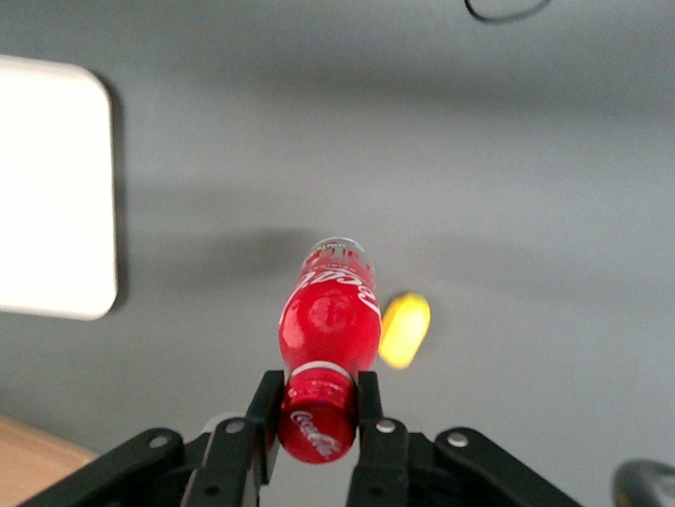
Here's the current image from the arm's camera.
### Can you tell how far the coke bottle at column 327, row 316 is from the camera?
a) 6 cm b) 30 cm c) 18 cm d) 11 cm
c

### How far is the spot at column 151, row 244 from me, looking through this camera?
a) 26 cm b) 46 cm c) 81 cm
b

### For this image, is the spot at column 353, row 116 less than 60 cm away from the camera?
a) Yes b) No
a

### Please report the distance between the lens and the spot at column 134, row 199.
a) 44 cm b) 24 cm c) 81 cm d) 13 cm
a

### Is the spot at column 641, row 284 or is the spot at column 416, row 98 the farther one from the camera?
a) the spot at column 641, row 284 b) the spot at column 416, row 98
a

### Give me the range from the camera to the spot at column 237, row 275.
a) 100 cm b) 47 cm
b

